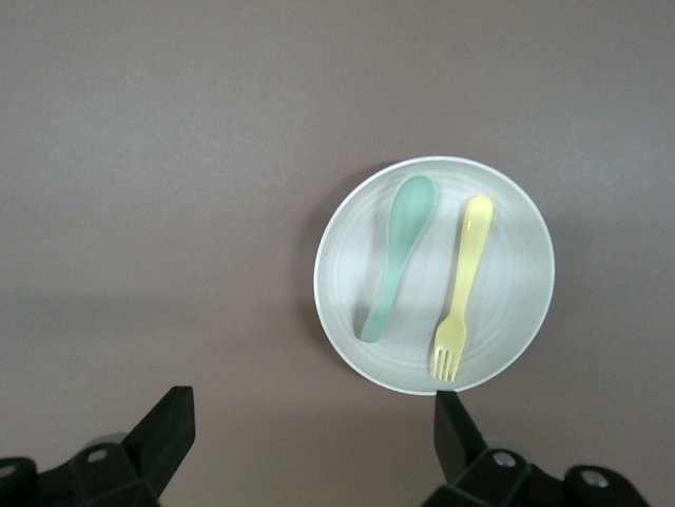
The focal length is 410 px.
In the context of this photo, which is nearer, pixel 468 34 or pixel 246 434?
pixel 468 34

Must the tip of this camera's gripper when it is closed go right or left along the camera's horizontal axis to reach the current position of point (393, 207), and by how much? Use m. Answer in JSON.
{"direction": "right", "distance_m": 0.053}

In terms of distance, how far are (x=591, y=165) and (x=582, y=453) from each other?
277 millimetres

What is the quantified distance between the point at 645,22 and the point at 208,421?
0.506 m

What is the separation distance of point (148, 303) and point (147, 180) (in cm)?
10.3

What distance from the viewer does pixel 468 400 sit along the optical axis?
1.254 ft

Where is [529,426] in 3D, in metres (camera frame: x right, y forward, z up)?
(0.182, 0.390, -0.162)

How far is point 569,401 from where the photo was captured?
38.9 cm

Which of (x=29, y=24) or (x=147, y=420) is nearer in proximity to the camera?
(x=147, y=420)

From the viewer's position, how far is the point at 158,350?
0.352 m

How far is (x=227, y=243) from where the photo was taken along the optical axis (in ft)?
1.123

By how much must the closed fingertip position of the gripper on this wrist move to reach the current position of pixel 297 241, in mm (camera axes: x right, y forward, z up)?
(-26, 183, 76)

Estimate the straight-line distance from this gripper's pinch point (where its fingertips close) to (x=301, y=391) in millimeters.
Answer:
214

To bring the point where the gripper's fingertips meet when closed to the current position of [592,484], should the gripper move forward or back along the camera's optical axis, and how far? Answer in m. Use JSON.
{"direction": "back", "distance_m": 0.071}

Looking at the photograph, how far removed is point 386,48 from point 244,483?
15.83 inches

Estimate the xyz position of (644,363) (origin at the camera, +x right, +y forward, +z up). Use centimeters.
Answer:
(29.1, 38.8, -10.1)

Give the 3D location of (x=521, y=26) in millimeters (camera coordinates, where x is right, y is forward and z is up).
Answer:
(147, 330, 188)

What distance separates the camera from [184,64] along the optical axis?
12.48 inches

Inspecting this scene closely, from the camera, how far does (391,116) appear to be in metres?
0.336

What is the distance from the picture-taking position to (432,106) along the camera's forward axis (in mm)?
336

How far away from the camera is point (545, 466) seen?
0.398 metres

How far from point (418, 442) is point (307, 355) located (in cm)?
13.7

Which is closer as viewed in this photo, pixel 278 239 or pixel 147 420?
pixel 147 420

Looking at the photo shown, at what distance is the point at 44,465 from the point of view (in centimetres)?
36.3

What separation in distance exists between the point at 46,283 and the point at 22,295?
2.2cm
